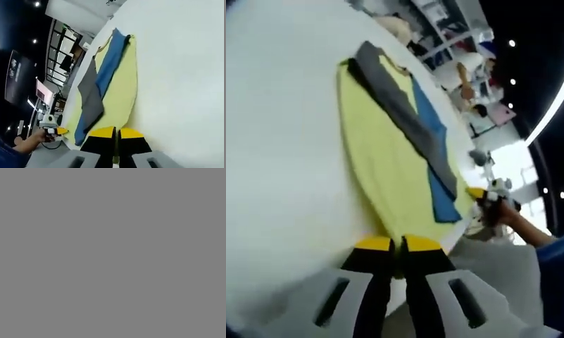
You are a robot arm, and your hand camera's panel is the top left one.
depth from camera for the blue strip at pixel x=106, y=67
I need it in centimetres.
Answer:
27.3 cm
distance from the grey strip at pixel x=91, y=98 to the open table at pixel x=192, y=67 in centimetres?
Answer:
24.7 cm
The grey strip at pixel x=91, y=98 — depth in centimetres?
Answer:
27.2 cm
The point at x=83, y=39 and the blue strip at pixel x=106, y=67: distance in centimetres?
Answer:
255.0 cm
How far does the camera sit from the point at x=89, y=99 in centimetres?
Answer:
28.1 cm
